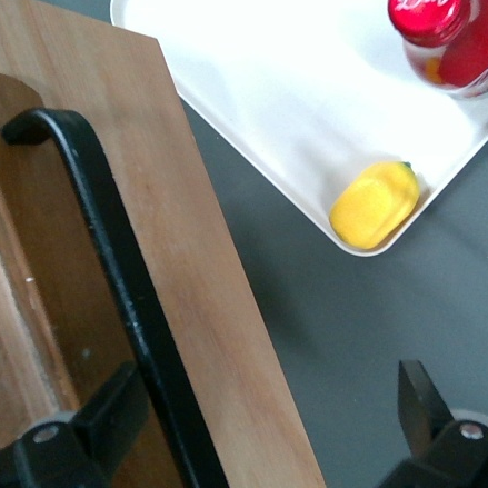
The left-right offset of the handle @ [101, 244] with respect to the end effector is 0.051 m to the left.
The handle @ [101, 244] lies at roughly 0.133 m from the camera.
